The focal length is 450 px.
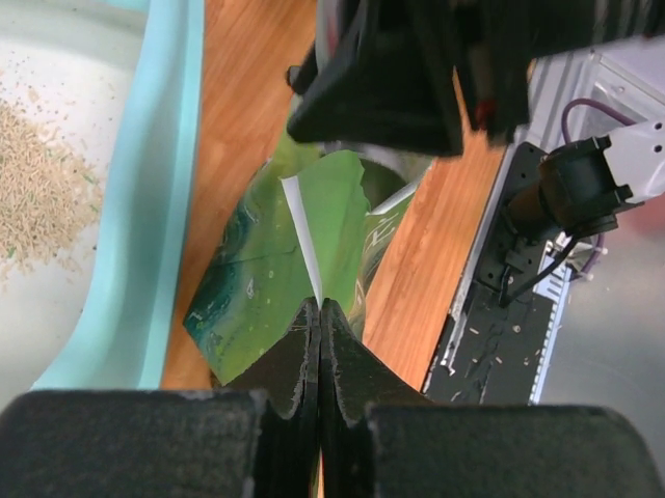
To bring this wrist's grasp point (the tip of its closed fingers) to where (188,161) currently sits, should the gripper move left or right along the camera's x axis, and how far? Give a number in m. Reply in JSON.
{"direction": "left", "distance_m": 0.109}

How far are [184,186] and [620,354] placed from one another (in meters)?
0.522

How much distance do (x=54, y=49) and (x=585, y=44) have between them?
1.590 feet

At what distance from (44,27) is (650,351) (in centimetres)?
76.5

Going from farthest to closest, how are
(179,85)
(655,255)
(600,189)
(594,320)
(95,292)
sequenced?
1. (655,255)
2. (594,320)
3. (600,189)
4. (179,85)
5. (95,292)

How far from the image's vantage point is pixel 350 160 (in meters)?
0.165

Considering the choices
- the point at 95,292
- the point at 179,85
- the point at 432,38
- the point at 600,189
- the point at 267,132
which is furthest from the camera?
the point at 267,132

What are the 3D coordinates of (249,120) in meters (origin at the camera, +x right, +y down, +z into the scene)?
(-0.089, -0.137, 0.481)

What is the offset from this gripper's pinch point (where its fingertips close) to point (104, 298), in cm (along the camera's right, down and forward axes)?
(-12.4, 0.9, 10.0)

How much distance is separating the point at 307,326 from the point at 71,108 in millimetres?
430

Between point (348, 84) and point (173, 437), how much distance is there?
14.9cm

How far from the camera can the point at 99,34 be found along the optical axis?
0.452m

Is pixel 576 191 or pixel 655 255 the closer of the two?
pixel 576 191

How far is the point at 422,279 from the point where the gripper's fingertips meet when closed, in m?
0.356

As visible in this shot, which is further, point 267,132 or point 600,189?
point 267,132

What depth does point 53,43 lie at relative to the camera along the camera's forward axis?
43.9 cm

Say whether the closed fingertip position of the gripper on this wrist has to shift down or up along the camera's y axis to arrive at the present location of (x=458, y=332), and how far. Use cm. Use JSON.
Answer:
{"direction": "down", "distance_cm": 7.1}

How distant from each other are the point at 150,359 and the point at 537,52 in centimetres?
28.5

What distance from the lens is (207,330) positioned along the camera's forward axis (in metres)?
0.299

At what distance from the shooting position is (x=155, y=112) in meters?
0.302

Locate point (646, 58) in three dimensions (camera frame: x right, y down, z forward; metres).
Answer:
(0.440, -0.267, 0.634)

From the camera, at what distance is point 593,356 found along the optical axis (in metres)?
0.521

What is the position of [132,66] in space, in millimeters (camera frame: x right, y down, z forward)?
(-205, -187, 455)

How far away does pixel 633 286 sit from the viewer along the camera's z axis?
0.563 m

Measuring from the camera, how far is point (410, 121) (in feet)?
0.575

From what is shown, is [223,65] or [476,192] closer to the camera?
[223,65]

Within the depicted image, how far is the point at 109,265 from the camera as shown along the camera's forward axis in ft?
0.835
